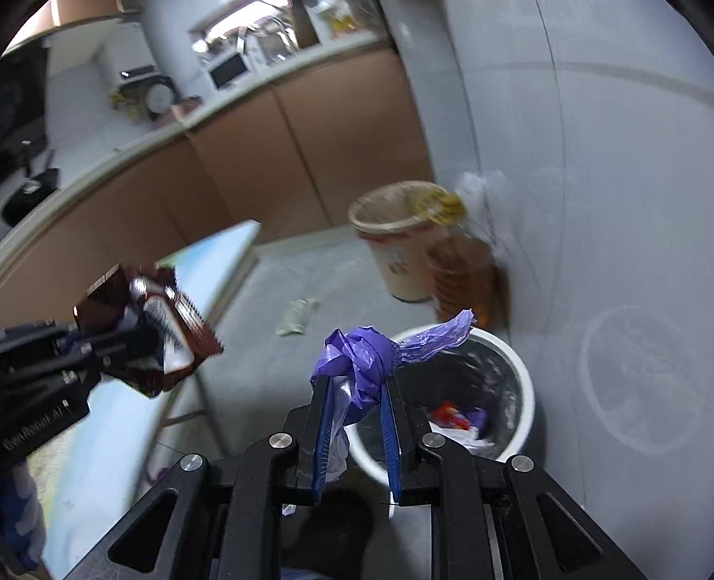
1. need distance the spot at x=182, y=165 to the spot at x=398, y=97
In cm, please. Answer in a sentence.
The segment joining the spot at x=182, y=165 and the spot at x=398, y=97 has a length of 86.8 cm.
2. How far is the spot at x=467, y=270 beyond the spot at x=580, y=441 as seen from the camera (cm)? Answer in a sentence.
The extra depth of the spot at x=467, y=270 over the spot at x=580, y=441 is 37.4 cm.
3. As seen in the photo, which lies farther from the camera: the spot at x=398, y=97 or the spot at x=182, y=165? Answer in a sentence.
Depth comparison of the spot at x=398, y=97 and the spot at x=182, y=165: the farther is the spot at x=182, y=165.
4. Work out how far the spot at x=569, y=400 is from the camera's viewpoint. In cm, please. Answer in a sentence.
Seen from the camera, the spot at x=569, y=400 lies at a depth of 24.8 cm.
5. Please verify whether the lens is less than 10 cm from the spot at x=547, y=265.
no
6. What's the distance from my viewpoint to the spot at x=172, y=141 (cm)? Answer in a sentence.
The spot at x=172, y=141 lies at roughly 91.1 cm from the camera.
